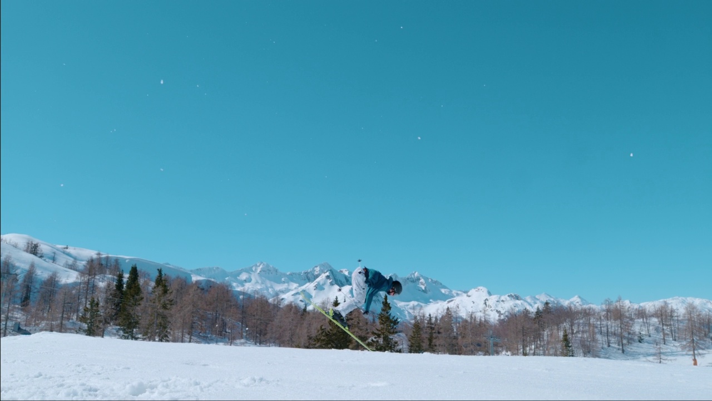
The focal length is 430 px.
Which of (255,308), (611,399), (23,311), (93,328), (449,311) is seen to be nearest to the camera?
(611,399)

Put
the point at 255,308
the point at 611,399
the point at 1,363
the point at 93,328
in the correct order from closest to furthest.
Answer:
the point at 611,399 < the point at 1,363 < the point at 93,328 < the point at 255,308

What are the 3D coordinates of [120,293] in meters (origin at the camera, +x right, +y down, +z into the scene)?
(-24.49, 9.63, 44.19)

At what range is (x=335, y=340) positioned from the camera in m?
35.7

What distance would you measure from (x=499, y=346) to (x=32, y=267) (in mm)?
58452

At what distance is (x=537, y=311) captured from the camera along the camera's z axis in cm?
6988

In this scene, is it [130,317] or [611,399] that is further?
[130,317]

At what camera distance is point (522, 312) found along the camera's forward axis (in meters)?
77.4

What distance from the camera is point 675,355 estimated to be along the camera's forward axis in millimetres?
63875

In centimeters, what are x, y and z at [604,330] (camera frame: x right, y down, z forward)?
(4612, 2406, 7875)

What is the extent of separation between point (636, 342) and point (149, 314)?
7797 cm

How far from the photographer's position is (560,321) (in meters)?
70.1

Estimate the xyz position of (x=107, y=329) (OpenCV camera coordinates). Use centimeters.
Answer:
(-2368, 1233, 4053)

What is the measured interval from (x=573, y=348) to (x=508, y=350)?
31.7 feet

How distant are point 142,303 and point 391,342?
76.2 feet

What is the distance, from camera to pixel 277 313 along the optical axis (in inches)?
2739

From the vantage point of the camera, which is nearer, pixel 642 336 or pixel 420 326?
pixel 420 326

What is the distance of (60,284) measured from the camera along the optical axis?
79375mm

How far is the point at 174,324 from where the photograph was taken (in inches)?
1625

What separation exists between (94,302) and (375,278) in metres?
36.9

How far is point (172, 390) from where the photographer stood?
470 centimetres

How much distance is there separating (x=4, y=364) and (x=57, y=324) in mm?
35969
